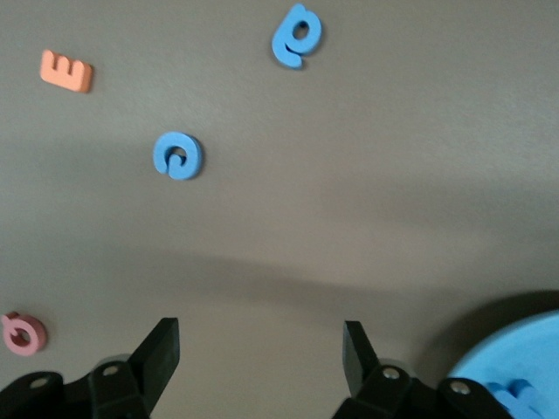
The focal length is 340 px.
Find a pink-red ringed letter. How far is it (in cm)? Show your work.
Position in the image: (22, 333)
Edge pixels: (24, 314), (24, 355)
Apparent size = 355 - 314 = 41 px
True size: about 3.5 cm
Distance = focal length * true size / apparent size = 340 * 3.5 / 41 = 29.0 cm
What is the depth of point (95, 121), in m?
0.24
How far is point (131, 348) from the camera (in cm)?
27.2
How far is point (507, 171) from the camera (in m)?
0.21
